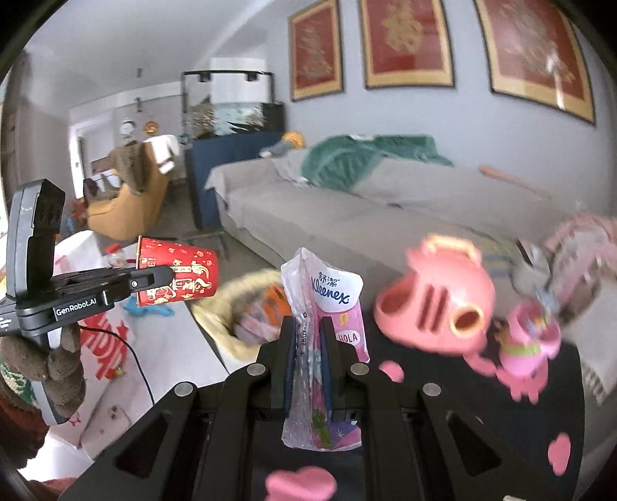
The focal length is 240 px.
(1) Estimate the camera's range to point (289, 168).
Solution: about 195.4 cm
(2) Estimate the camera's range to point (142, 283).
Solution: about 15.9 cm
(3) Estimate the camera's range to point (370, 344).
Solution: about 37.9 cm
(4) Estimate the camera's range to point (416, 140).
Solution: about 123.2 cm
(5) Estimate the camera's range to point (163, 89).
Solution: about 344.5 cm
